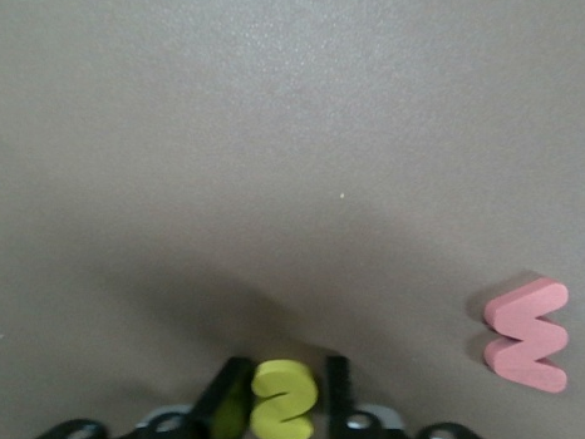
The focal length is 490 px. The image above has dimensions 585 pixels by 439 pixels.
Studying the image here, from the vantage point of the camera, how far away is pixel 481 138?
0.147m

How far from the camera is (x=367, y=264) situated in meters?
0.153

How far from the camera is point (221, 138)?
149 millimetres

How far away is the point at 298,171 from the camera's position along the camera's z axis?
5.89 inches

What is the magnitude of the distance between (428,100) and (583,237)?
6.6 cm

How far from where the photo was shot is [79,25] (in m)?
0.145

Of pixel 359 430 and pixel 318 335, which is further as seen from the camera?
pixel 318 335

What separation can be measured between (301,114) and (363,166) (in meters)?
0.025

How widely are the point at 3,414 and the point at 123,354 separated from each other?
44 millimetres

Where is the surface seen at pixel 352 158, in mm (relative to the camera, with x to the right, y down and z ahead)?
(18, -19, 149)

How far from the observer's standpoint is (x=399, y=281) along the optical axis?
0.154 m

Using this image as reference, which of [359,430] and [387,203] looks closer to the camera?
[359,430]

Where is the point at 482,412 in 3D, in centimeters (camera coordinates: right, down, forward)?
(6.3, 6.3, 15.9)

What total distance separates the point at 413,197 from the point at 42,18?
12.4cm

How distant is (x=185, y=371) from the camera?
159 mm

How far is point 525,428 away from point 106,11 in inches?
7.38

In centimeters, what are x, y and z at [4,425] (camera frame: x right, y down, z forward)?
(-9.3, 6.6, 16.3)

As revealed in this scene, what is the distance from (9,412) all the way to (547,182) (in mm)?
187

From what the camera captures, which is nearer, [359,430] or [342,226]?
[359,430]

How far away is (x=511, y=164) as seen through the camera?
0.148 meters

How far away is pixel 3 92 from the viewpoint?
148 mm
